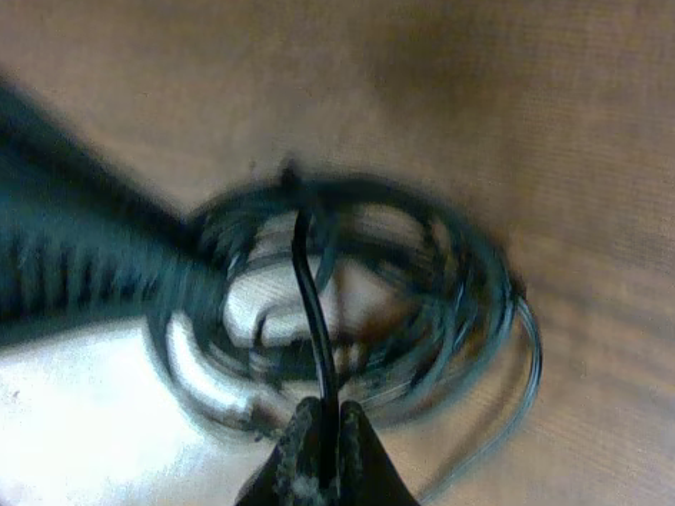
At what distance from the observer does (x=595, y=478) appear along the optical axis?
0.154 metres

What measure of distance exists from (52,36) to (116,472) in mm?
288

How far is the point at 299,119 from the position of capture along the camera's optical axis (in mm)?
208

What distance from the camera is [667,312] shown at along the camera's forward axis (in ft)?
0.465

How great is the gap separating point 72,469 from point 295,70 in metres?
0.304

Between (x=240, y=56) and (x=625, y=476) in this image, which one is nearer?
(x=625, y=476)

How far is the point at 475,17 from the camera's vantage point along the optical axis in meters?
0.167

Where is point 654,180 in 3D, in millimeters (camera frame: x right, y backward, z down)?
(98, -142, -22)

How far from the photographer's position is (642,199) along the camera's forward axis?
14.4cm

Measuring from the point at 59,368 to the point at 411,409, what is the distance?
0.855 ft

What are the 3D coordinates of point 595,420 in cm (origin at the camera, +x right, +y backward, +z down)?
(8.6, -15.3, 5.6)

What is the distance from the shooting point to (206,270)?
117 millimetres

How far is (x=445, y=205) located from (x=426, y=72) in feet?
0.169

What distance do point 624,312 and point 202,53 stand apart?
0.220m

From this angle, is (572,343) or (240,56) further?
(240,56)

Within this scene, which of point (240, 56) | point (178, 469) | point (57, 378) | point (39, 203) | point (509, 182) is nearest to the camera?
point (39, 203)

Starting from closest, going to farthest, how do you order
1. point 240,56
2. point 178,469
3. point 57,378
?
point 240,56 < point 178,469 < point 57,378

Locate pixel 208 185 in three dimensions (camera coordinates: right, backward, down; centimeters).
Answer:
(-6.7, -23.8, -3.5)

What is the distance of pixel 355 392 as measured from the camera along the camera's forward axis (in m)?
0.188

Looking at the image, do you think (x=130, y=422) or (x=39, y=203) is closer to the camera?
(x=39, y=203)

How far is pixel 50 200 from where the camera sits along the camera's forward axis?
0.309ft

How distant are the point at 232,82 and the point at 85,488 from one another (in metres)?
0.283

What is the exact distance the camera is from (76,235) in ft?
0.329
